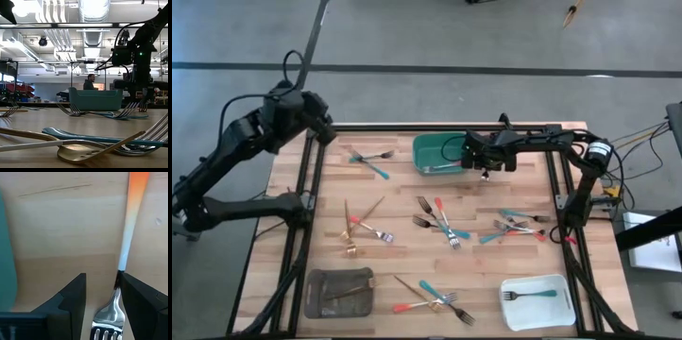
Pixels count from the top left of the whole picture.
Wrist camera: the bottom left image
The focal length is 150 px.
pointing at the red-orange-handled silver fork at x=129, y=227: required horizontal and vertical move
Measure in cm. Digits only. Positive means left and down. -1.8, -3.5
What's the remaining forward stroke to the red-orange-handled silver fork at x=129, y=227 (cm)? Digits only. 2.2
